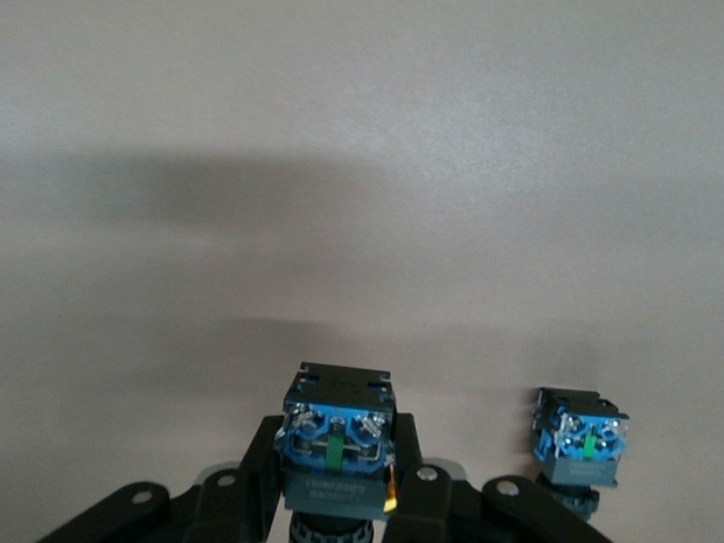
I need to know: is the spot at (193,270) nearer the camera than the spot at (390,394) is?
no

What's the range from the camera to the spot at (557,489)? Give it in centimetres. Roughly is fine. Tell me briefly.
22 centimetres.

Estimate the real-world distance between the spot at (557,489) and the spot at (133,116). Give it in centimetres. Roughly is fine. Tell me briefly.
That's roughly 27 centimetres.

